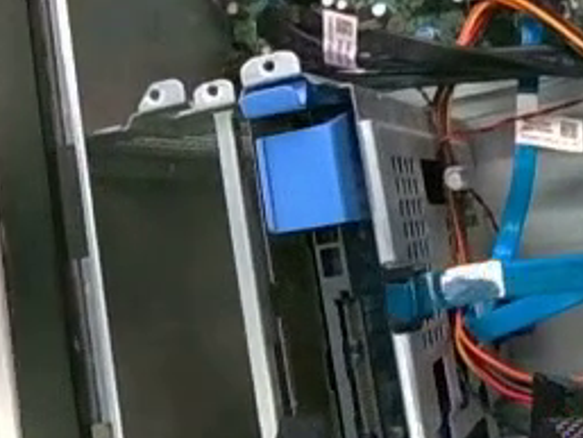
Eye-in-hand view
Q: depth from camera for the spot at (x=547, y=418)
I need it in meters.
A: 0.162 m
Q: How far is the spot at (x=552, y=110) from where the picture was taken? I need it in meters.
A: 0.306 m
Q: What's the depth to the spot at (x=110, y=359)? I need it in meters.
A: 0.256 m
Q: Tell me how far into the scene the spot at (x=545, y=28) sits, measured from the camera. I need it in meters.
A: 0.313 m
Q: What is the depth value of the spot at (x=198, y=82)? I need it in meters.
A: 0.358 m
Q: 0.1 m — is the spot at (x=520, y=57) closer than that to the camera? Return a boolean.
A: false
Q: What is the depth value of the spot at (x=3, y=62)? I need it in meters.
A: 0.259 m
